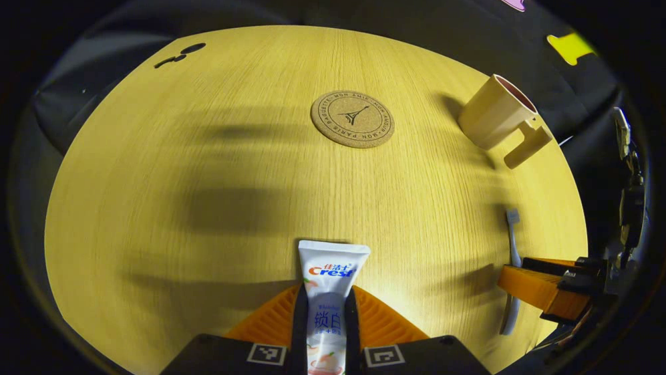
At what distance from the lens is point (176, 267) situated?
0.399 ft

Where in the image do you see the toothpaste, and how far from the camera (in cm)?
(330, 301), 11.7 cm

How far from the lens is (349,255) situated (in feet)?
0.45

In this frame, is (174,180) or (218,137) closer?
(174,180)

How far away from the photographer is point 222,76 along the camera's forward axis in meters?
0.22

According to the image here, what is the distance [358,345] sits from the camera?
69 mm

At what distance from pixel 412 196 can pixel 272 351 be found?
0.17 m

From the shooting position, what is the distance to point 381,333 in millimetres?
79

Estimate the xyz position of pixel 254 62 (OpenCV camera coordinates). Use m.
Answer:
(-0.111, -0.205, 0.244)

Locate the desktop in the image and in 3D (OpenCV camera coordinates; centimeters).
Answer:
[170,188], at (-14.2, -0.2, 14.8)

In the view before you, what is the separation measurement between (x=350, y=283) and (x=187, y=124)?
228mm

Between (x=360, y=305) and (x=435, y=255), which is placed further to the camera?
(x=435, y=255)

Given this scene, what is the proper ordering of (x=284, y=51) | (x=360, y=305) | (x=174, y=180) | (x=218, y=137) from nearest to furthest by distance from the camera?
(x=360, y=305) → (x=174, y=180) → (x=218, y=137) → (x=284, y=51)

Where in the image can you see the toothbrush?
(512, 316)

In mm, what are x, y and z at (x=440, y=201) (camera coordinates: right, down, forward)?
(105, 14, 191)

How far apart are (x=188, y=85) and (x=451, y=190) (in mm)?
355

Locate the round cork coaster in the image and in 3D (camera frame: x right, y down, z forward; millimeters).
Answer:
[352, 119], at (20, -82, 215)

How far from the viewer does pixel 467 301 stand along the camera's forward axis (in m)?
0.15

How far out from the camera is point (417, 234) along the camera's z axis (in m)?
0.17

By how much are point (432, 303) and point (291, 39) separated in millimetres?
469

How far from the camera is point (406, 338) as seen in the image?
0.07m
